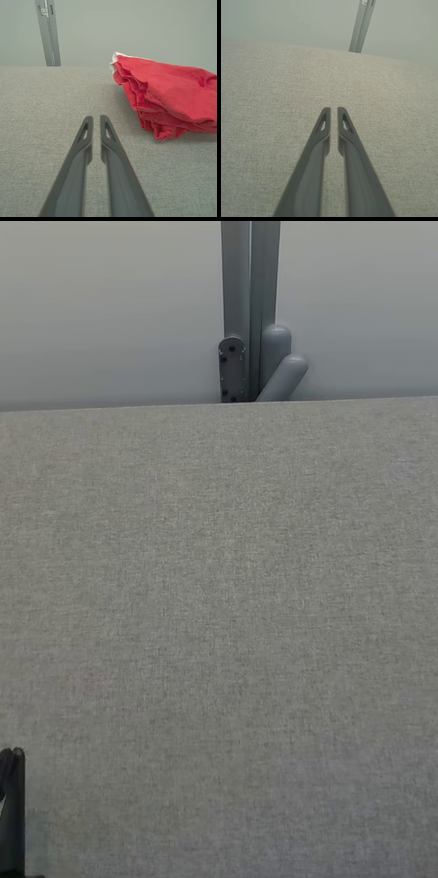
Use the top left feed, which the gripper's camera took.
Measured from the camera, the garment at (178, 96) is 20.4 cm away.
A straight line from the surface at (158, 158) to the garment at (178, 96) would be 8.5 cm long.
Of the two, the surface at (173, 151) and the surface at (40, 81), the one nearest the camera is the surface at (173, 151).
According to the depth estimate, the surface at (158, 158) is 20.3 cm from the camera.
